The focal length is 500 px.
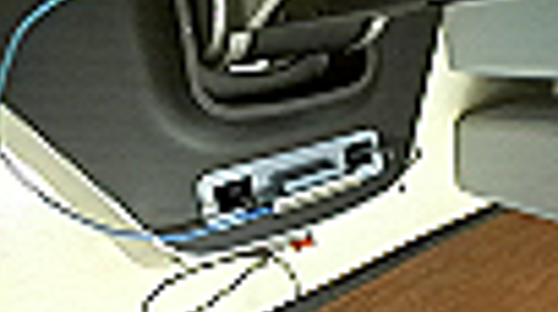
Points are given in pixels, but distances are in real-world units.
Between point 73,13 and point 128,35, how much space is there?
0.044 metres

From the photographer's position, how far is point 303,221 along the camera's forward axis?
0.529 m

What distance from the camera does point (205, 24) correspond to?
42.1 centimetres

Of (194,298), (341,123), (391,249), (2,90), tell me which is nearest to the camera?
(2,90)

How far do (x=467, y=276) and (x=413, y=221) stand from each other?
27.0 centimetres

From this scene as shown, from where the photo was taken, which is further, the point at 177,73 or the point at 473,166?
the point at 473,166

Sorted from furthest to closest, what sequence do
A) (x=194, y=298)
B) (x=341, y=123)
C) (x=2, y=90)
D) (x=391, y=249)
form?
(x=391, y=249) > (x=194, y=298) > (x=341, y=123) > (x=2, y=90)

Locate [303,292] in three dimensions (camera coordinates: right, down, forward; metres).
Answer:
(0.050, 0.266, 0.983)

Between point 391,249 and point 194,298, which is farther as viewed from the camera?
point 391,249

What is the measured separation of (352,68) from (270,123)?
123 mm

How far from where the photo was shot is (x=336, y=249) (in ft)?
3.284

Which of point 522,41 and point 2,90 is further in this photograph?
point 522,41

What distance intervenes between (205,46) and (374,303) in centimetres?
82.7

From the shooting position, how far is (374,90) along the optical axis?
23.09 inches

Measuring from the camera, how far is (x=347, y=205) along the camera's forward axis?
562mm

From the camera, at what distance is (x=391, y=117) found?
602 mm

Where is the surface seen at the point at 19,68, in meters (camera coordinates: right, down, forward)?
(-0.200, -0.069, 0.414)

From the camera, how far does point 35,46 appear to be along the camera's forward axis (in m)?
0.417

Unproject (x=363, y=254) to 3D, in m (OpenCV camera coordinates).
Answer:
(0.181, 0.209, 1.048)

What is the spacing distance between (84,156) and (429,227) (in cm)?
89.6

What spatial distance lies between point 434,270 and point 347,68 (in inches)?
31.02

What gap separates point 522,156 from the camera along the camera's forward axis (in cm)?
99.7

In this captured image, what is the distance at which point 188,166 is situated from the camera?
47.6cm
